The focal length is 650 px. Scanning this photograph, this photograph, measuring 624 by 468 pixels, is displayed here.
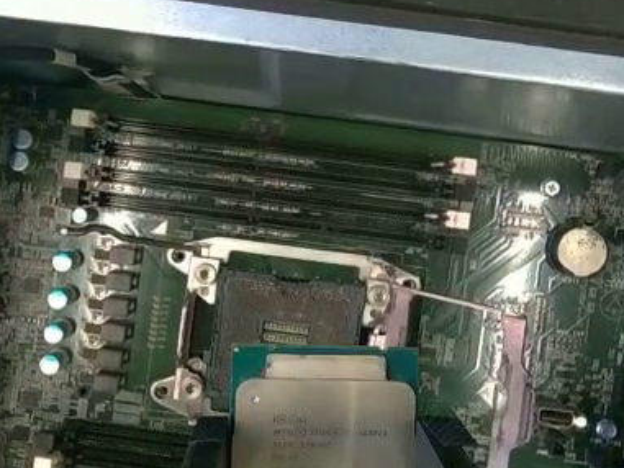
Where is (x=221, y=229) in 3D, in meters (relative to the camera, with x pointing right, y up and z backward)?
(-0.037, 0.002, -0.265)

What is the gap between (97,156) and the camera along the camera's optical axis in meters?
0.25

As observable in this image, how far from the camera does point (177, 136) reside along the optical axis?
26.2 centimetres

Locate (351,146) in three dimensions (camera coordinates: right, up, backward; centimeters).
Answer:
(1.6, 3.6, -26.5)

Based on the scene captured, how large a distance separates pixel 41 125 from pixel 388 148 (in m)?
0.14

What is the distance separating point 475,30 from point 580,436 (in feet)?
0.71

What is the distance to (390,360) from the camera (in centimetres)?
16.3

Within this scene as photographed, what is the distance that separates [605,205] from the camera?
0.27m

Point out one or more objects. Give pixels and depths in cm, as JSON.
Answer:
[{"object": "dark square socket", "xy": [284, 319], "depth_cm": 26.5}, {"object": "cpu", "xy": [323, 455], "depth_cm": 15.6}, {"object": "round coin battery", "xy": [577, 249], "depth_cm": 26.5}]

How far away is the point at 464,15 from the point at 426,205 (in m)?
0.15

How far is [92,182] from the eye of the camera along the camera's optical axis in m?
0.26

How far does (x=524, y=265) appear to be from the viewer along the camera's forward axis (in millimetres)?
271

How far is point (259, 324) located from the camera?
265 millimetres

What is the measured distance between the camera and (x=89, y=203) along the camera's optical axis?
0.26m

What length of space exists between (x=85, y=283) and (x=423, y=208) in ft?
0.46
